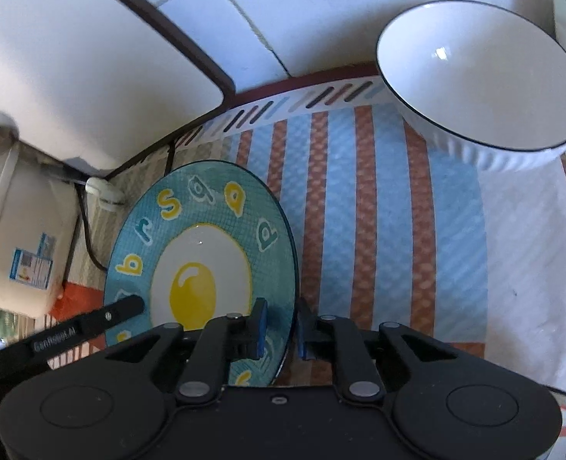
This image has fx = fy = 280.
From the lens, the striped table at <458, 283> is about 12.4 cm away.
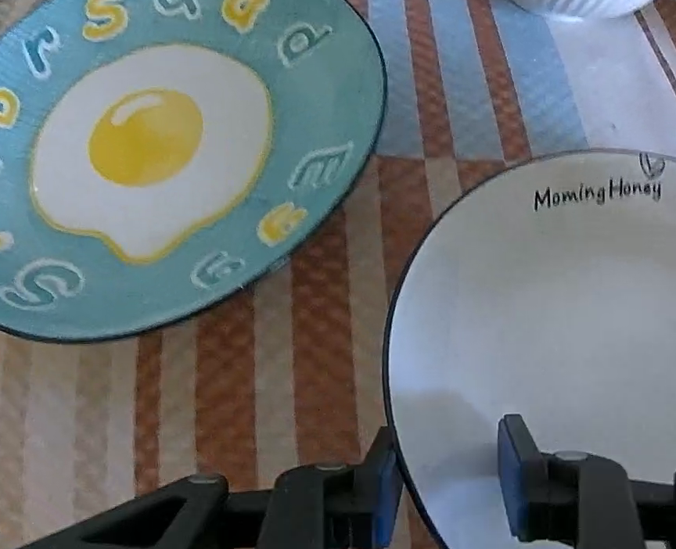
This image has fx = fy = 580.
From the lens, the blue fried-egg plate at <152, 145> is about 23.2 cm away.
